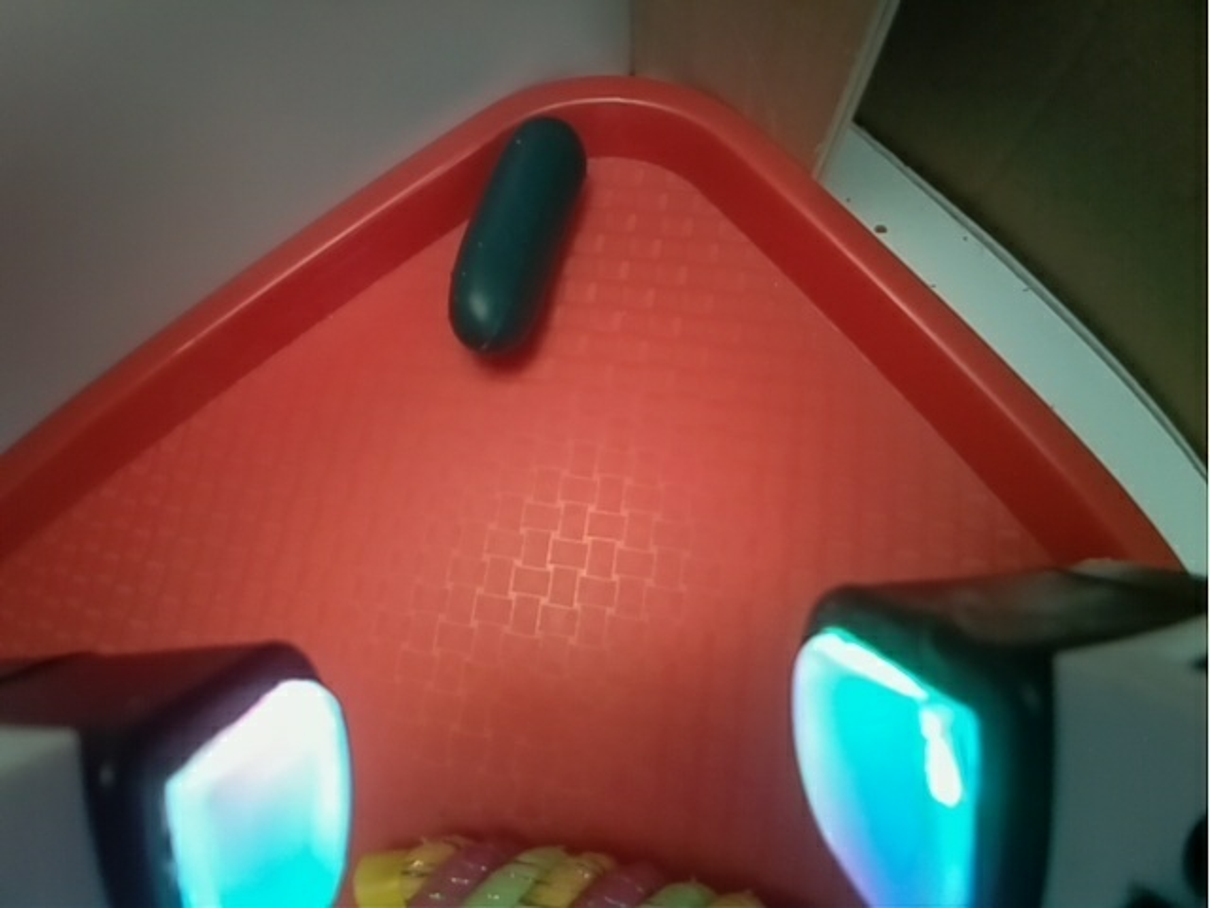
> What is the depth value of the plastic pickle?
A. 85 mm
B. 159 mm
B
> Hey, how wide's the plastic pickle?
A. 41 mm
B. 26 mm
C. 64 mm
B
